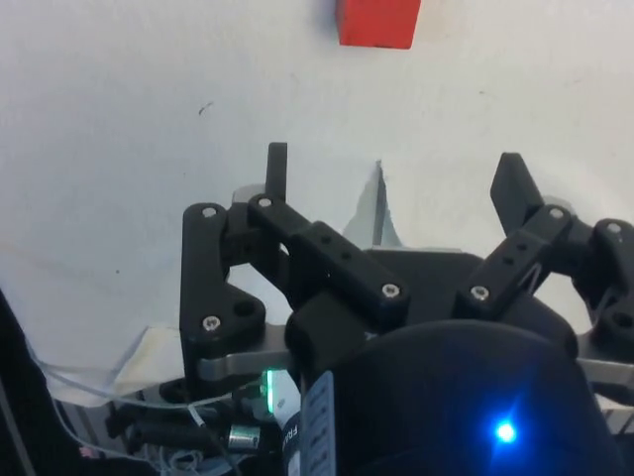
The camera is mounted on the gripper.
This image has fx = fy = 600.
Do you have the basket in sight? No.
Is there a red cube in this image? Yes.
